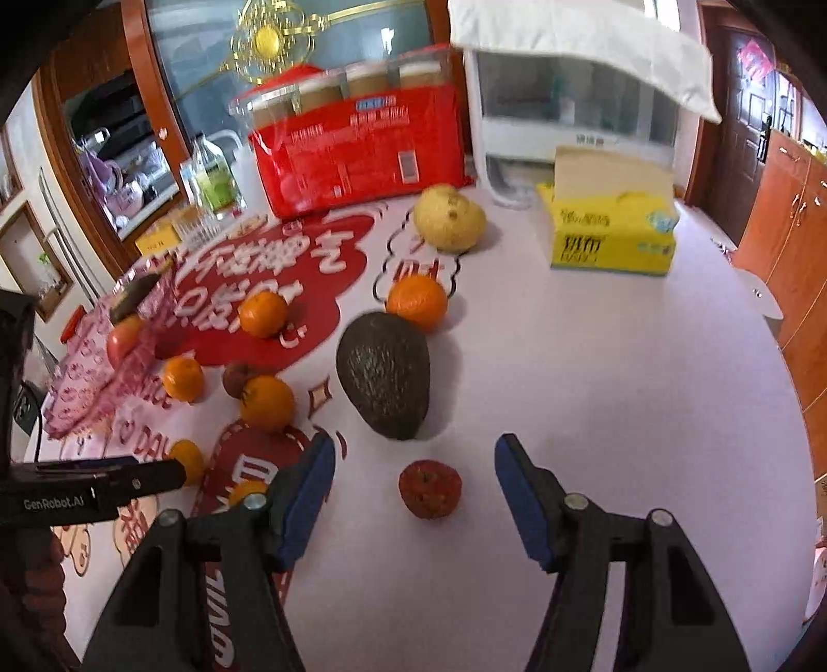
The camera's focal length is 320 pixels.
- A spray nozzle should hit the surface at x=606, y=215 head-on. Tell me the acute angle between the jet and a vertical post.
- roughly 20 deg
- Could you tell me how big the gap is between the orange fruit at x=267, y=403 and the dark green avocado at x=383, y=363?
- roughly 1.5 inches
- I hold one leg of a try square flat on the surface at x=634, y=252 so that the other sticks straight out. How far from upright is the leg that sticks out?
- roughly 89 deg
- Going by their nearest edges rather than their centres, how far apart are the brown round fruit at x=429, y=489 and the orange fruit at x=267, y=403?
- roughly 3.4 inches
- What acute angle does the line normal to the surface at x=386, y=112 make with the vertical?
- roughly 84 deg
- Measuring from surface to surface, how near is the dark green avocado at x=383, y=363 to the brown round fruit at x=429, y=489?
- roughly 0.7 inches
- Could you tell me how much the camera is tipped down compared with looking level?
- roughly 48 deg
